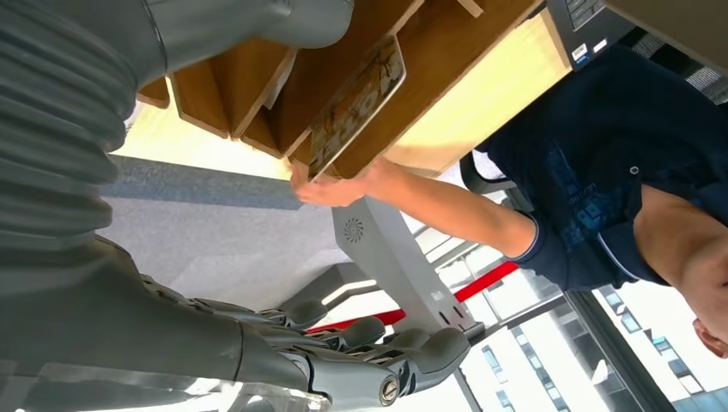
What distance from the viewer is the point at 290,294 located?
117.61 inches

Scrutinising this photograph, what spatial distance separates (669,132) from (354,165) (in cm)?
59.1

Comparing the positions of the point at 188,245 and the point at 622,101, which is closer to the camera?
the point at 622,101

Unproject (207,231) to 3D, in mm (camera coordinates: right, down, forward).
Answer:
(-779, 102, 1843)

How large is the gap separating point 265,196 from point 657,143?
160.5 cm

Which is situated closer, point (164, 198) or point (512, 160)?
point (512, 160)

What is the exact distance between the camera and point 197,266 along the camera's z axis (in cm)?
204.4

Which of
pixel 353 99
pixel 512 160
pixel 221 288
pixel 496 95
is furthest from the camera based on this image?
pixel 221 288

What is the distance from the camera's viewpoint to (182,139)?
0.30 meters

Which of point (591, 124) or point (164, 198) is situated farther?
point (164, 198)

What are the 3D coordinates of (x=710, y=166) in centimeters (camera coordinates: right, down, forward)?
(49.3, -6.2, 51.9)

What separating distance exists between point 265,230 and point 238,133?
6.524 feet

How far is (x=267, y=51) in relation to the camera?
0.492ft

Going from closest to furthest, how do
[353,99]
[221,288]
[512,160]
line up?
[353,99]
[512,160]
[221,288]

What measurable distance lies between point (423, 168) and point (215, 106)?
0.42 m

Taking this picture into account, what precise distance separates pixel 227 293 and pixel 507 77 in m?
2.39

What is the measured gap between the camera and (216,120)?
16.3cm

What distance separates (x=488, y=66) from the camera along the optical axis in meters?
0.41

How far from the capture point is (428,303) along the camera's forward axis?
1.16 meters

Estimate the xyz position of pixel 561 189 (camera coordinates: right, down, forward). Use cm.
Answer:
(31.8, -3.5, 59.1)

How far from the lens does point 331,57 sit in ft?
0.51

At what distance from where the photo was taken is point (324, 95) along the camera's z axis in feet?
0.52

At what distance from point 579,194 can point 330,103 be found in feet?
1.79
